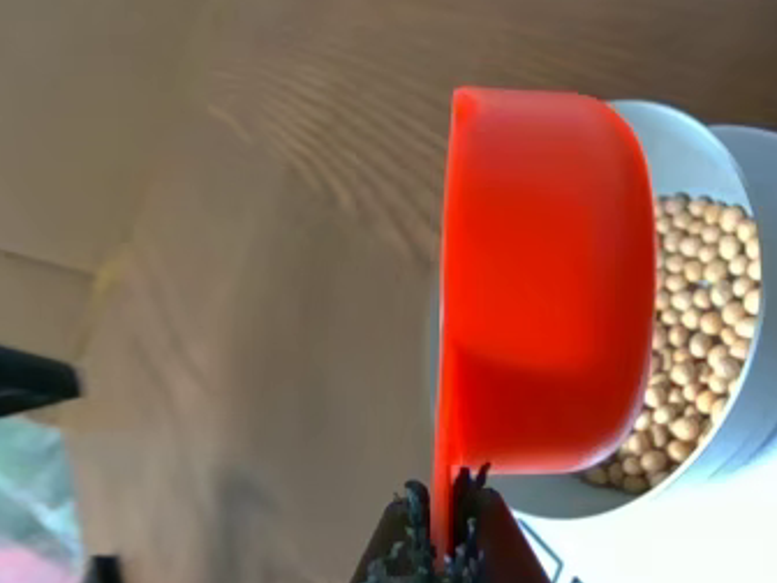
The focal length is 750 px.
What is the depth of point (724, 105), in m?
0.286
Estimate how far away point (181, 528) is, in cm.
58.0
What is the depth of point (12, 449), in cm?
98.3
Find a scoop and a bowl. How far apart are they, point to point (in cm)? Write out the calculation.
Scoop: at (551, 223), depth ≈ 9.9 cm
Bowl: at (674, 142), depth ≈ 20.5 cm
Difference across the image ≈ 6.0 cm
Depth difference = 20.5 - 9.9 = 10.6 cm
Distance = √(difference across the image² + depth difference²) = √(6.0² + 10.6²) = 12.2 cm
